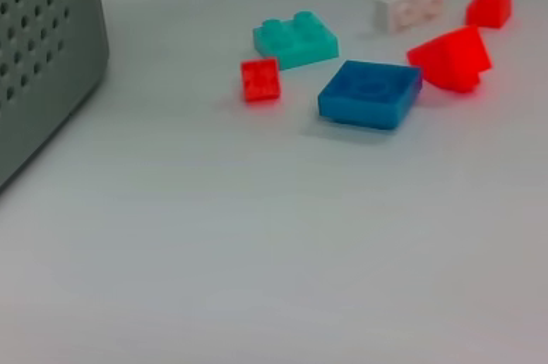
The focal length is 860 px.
> If each object's y is its pixel distance from the top edge of the image, which is nearer zero, the small white block near <413, 4> or the small red block near <260, 72>?
the small white block
> Reading this image like a line of Arabic text, which would you reach first, the small red block near <260, 72> or the small white block near <413, 4>?
the small white block
> If someone pokes the left side of the small white block near <413, 4> from the camera's perspective, does it slide closer or farther with respect to the small red block near <260, 72>?
farther
